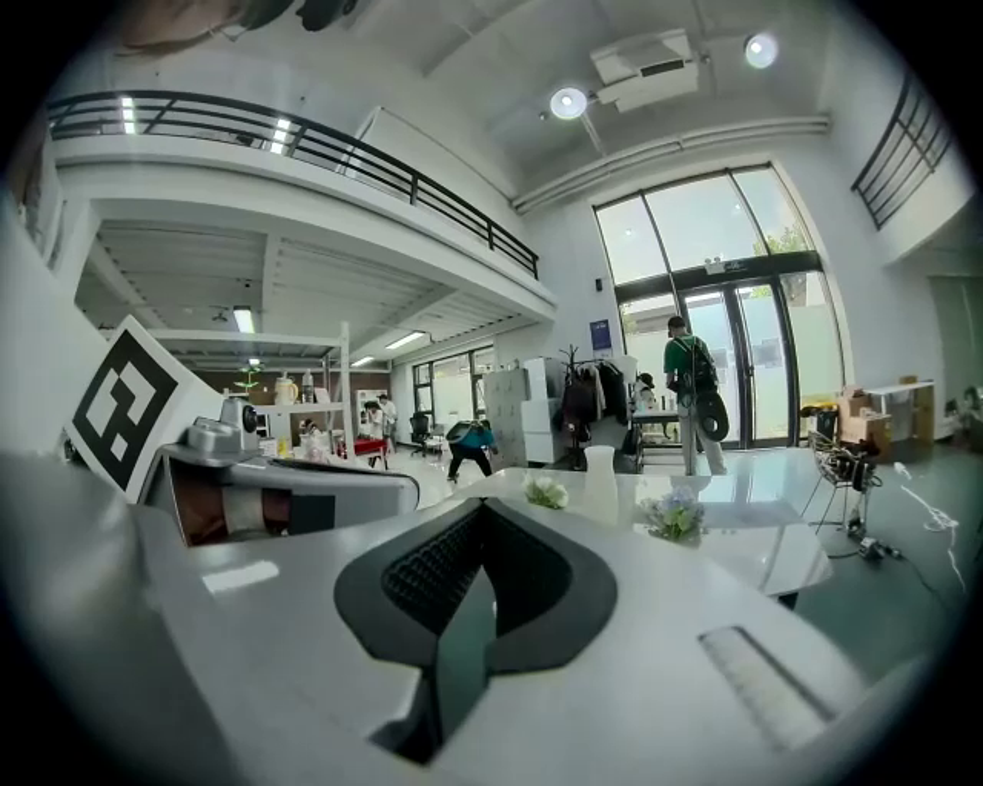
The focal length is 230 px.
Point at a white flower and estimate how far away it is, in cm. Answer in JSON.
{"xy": [544, 495], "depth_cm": 70.5}
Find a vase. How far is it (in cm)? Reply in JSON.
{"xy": [599, 475], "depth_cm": 54.6}
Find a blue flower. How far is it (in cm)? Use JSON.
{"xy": [675, 515], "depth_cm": 44.8}
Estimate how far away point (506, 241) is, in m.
3.341
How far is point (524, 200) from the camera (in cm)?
366.3
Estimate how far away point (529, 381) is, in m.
3.836
